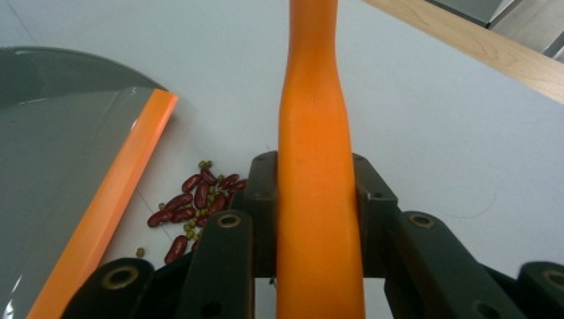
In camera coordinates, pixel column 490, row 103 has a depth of 23.9 centimetres.
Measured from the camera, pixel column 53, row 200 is 17.9 centimetres away.
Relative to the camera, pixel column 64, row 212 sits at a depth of 17.5 centimetres.
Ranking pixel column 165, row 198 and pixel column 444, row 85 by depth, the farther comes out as pixel column 444, row 85.
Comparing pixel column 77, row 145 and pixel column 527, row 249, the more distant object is pixel column 77, row 145.
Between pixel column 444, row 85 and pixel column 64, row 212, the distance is 30.0 centimetres.
